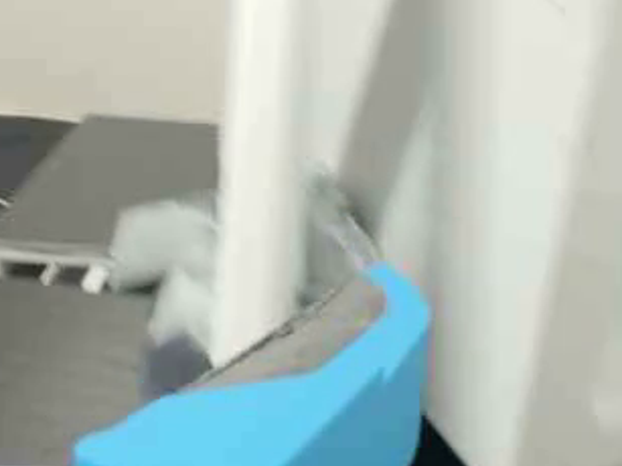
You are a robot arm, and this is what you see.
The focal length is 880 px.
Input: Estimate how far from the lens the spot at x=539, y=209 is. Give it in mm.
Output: 289 mm
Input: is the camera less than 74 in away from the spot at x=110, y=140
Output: yes
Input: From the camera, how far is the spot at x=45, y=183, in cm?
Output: 68 cm
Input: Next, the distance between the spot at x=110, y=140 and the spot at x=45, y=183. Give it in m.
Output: 0.10 m
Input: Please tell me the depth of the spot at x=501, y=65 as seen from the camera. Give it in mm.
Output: 298 mm
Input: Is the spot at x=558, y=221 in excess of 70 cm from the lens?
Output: no
